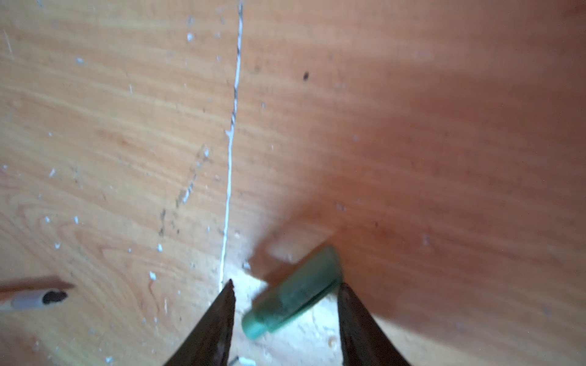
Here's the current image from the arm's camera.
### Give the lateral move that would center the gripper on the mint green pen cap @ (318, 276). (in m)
right by 0.014

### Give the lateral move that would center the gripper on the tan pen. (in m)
left by 0.161

